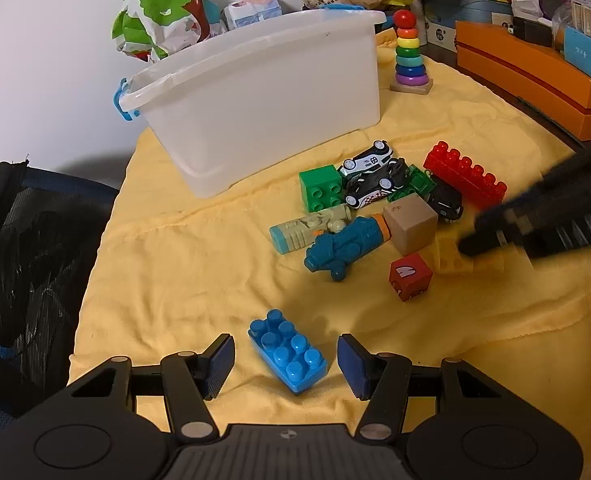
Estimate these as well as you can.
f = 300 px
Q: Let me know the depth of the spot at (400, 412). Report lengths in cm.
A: Estimated at 6.3cm.
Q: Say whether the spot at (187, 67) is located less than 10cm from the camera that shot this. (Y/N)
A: N
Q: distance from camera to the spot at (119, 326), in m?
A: It's about 0.216m away.
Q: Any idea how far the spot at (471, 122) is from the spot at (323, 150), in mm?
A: Just about 180mm.
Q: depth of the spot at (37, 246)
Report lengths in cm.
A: It's about 60.3cm away.
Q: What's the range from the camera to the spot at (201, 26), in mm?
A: 484mm from the camera.
